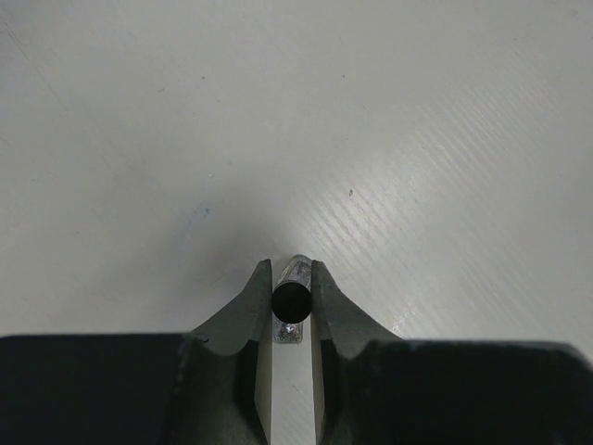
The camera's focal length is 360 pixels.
- Camera-to-point (560,246) range?
- 199 mm
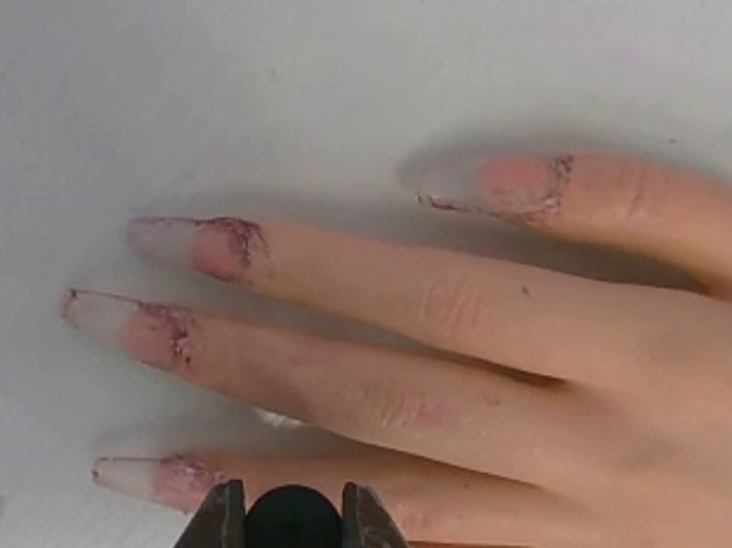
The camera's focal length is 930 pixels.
- Camera-to-point (227,192) range?
- 172 mm
